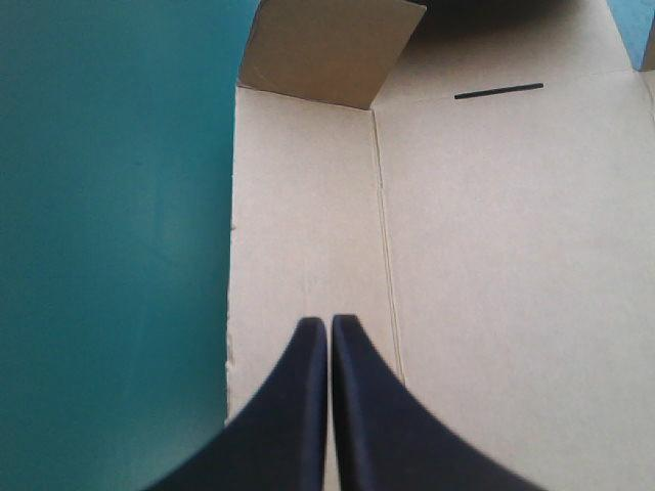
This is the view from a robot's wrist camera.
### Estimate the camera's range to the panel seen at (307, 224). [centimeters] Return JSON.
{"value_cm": 31.6}

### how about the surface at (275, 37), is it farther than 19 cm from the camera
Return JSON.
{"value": true}

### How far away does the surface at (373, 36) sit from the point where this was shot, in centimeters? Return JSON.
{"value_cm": 31.4}

